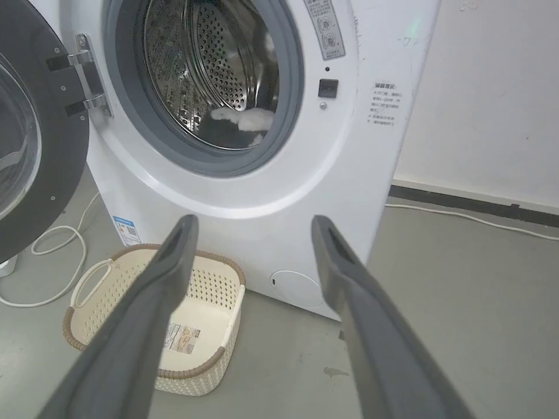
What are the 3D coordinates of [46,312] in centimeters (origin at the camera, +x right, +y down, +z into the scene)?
(-56.2, 25.2, 61.8)

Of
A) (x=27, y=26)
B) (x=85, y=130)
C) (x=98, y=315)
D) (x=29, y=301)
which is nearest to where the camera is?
(x=27, y=26)

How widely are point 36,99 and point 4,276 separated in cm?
62.3

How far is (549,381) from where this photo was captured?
55.2cm

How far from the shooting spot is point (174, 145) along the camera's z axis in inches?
20.68

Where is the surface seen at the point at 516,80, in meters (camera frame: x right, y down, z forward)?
(0.566, -0.309, 0.720)

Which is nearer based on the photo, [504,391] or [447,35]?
[504,391]

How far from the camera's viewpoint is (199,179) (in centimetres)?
53.1

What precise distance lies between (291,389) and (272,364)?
5.7cm

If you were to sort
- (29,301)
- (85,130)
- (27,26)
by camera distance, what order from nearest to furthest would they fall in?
(27,26) → (85,130) → (29,301)

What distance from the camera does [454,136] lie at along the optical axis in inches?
33.02

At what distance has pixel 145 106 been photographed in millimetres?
511

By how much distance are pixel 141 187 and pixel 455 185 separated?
889 mm

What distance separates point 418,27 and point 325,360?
56.1 cm

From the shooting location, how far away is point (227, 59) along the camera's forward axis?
2.380 ft

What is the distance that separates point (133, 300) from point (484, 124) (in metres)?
0.959

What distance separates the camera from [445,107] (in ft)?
2.639

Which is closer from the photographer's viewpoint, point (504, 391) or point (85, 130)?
point (85, 130)

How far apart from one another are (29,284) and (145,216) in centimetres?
40.6

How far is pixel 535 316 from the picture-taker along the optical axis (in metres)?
0.658

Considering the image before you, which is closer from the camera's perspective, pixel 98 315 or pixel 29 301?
pixel 98 315

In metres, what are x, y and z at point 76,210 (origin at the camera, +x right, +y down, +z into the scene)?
(-0.726, 0.004, 0.939)

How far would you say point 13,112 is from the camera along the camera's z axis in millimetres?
358
